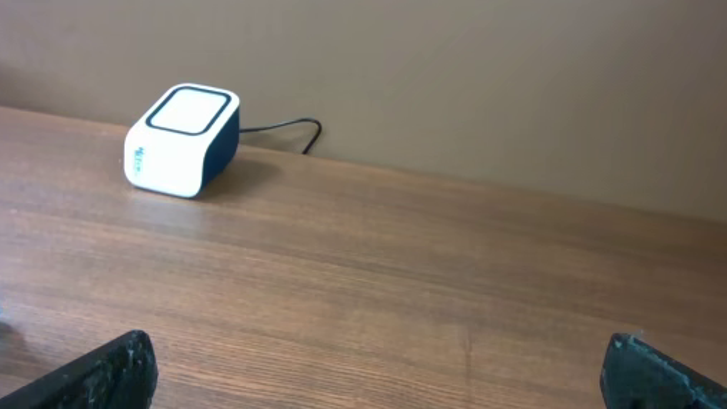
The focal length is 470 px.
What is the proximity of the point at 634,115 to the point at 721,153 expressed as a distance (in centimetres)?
13.2

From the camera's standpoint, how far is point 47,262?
1.252 feet

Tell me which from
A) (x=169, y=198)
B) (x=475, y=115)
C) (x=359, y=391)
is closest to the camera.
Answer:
(x=359, y=391)

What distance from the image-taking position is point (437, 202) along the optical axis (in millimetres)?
568

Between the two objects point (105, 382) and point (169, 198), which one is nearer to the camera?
point (105, 382)

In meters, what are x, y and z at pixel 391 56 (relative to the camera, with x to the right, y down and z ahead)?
(0.036, -0.186, 0.575)

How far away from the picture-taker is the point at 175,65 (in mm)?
611

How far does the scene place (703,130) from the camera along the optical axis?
1.882 feet

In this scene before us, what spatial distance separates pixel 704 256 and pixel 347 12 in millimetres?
517

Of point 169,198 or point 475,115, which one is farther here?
point 475,115

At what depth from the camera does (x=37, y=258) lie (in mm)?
384

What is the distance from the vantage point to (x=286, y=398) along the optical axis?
0.978 ft

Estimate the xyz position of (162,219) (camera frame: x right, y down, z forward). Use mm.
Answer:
(-194, 14, 456)

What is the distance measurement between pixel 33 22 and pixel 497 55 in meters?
0.60

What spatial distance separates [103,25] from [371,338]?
535mm

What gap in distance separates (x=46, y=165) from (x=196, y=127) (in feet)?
0.59

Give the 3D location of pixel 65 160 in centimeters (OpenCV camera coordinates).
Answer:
(-34.1, -5.0, 53.8)

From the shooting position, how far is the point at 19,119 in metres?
0.62

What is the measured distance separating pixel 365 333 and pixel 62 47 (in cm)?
56.9

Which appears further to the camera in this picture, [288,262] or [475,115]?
[475,115]

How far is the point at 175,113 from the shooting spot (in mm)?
508

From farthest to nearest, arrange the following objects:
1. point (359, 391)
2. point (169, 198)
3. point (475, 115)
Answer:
point (475, 115), point (169, 198), point (359, 391)

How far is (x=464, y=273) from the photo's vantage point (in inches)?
17.34
